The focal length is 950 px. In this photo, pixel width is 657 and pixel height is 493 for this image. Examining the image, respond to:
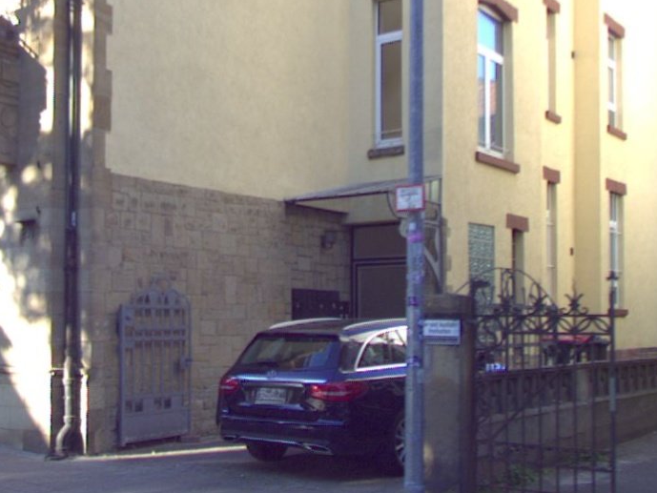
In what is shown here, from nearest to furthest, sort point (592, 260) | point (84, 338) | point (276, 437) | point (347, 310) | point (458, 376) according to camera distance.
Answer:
point (458, 376), point (276, 437), point (84, 338), point (347, 310), point (592, 260)

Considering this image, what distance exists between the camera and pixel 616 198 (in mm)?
20990

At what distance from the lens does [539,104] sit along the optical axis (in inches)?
679

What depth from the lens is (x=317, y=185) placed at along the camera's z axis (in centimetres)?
1387

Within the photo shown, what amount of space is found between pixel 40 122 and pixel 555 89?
39.6ft

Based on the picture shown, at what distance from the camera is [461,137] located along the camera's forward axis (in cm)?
1449

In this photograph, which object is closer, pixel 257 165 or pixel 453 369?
pixel 453 369

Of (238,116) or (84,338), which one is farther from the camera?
(238,116)

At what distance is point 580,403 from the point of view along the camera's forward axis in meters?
10.5

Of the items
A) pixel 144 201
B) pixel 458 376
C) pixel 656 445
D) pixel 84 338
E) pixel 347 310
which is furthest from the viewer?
pixel 347 310

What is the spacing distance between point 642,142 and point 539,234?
6.63 meters

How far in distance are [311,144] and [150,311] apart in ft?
13.9

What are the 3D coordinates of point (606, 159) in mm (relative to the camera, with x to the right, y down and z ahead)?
(5441, -1655, 20303)

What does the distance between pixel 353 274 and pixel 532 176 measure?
3840 millimetres

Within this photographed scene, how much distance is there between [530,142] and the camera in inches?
664

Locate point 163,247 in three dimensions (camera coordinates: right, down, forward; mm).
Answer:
(-1929, 3, 11019)

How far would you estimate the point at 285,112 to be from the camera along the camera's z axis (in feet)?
43.6

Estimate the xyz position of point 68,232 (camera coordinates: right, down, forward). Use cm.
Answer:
(-283, -16, 1010)

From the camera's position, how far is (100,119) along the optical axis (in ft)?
33.5

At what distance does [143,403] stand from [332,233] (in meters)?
4.96

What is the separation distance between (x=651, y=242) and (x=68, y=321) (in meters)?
16.2

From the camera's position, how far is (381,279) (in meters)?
14.7

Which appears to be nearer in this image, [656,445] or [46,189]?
[46,189]
